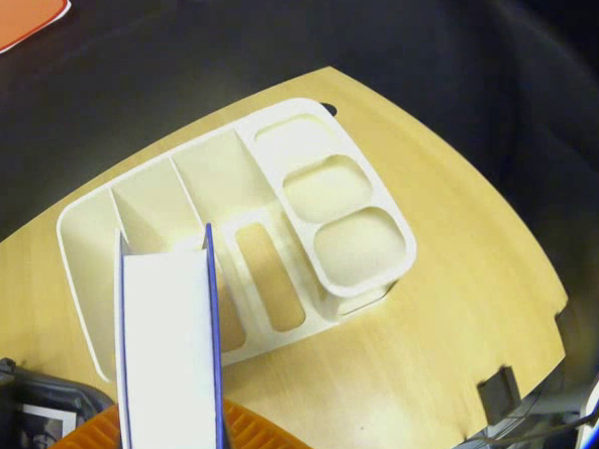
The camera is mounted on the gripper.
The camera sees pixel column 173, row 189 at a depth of 347 mm.
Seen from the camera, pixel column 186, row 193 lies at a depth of 335 mm.
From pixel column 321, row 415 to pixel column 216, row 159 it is 351 mm.
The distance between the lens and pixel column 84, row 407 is 298 mm.
